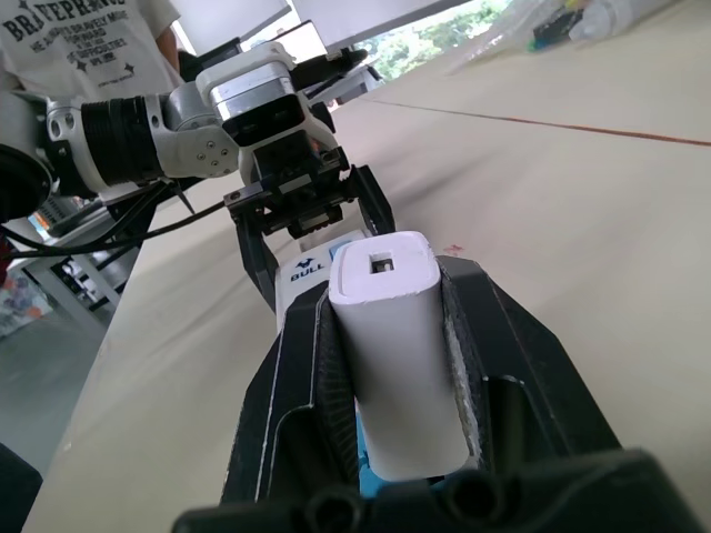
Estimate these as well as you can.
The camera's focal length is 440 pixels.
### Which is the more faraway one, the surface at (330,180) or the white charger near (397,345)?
the surface at (330,180)

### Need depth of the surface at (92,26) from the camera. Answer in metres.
around 0.960 m

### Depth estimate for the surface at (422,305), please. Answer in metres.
around 0.079 m

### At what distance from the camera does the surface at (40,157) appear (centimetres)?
around 27.3 cm

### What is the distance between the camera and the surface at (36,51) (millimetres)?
around 950 mm

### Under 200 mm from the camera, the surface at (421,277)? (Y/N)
Y

